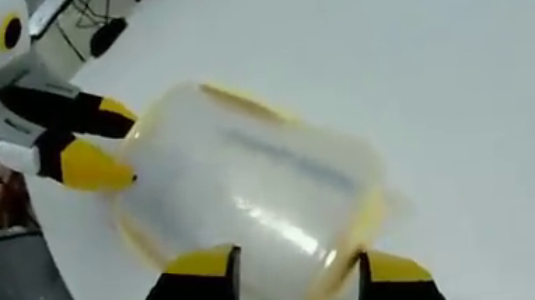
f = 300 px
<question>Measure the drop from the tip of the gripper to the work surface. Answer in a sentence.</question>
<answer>The drop is 0.064 metres.</answer>
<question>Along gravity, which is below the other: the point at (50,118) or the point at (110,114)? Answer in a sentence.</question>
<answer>The point at (110,114) is lower.</answer>
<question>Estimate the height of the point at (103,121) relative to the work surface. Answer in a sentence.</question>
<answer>Its height is 0.088 metres.</answer>
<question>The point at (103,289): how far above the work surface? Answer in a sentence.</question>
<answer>It's 0.000 metres up.</answer>
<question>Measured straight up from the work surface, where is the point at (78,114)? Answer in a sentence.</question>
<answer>Its height is 0.103 metres.</answer>
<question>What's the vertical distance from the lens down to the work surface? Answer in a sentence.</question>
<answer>It's 0.197 metres up.</answer>
